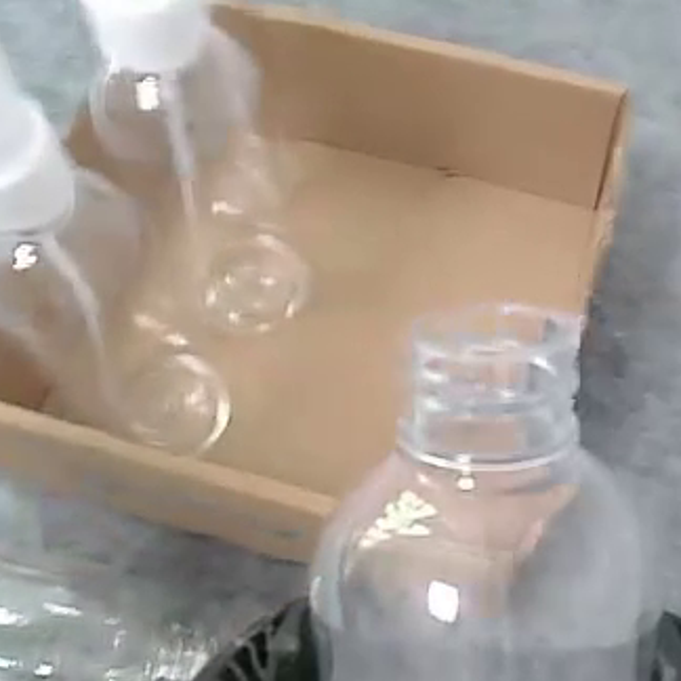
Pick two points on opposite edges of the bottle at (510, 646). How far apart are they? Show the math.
Actual size ≈ 4.3 cm
Edges: (320, 646), (646, 646)
Size in the image = 646 - 320 = 326 px
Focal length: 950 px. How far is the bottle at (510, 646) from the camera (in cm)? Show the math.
Distance = focal length · actual size / size in the image = 950 · 4.3 / 326 = 12.5 cm
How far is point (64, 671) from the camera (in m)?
0.27
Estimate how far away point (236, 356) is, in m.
0.30
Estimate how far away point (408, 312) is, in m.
0.31
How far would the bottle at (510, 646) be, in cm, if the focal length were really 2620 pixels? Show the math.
Distance = focal length · actual size / size in the image = 2620 · 4.3 / 326 = 34.6 cm
